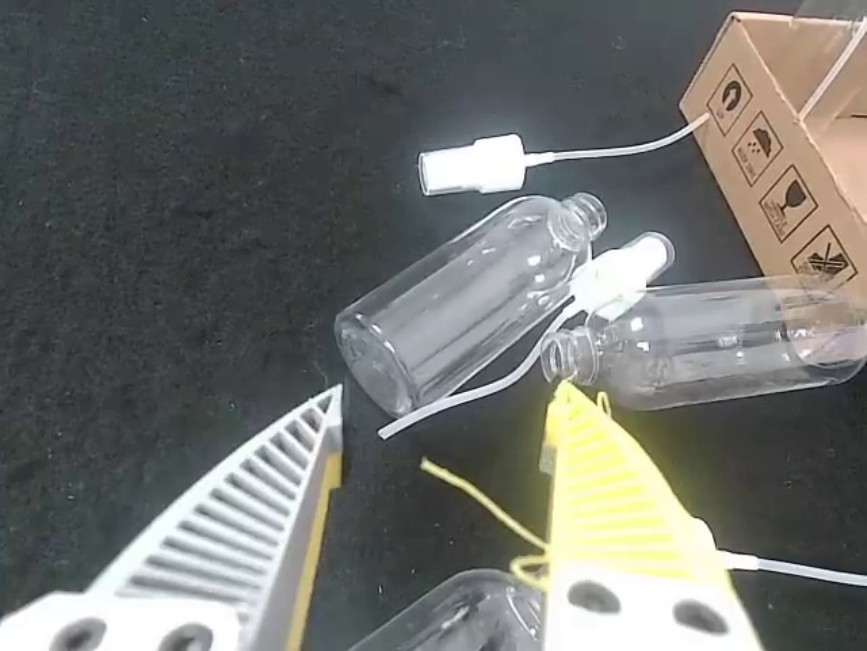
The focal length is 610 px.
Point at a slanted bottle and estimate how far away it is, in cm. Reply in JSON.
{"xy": [461, 300], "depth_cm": 19.4}
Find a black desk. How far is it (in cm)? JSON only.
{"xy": [164, 204], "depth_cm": 24.1}
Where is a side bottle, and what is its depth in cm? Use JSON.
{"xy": [718, 341], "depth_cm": 19.8}
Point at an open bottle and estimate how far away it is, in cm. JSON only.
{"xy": [461, 612], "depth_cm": 17.7}
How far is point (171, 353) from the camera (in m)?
0.21
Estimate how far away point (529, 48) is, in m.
0.33
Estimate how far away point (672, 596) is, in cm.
7.7
